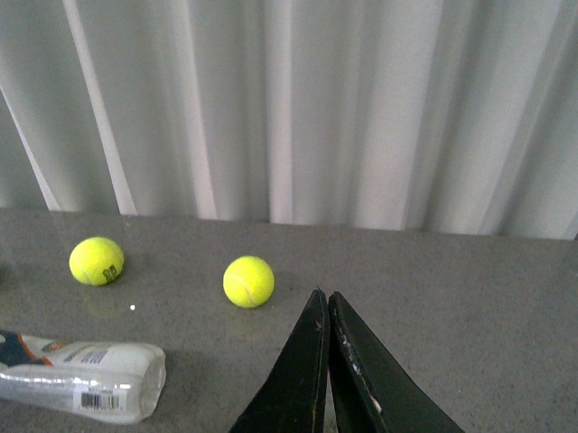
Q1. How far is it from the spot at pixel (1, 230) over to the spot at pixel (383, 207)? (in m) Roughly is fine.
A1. Estimated: 0.70 meters.

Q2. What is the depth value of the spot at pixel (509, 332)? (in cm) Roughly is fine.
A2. It's about 46 centimeters away.

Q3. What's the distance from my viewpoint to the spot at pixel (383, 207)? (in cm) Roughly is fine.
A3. Roughly 65 centimeters.

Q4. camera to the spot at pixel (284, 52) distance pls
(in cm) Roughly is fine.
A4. 51 centimeters or so.

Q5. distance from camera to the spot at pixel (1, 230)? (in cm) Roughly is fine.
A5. The depth is 65 centimeters.

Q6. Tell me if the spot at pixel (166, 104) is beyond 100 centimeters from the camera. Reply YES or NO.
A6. NO.

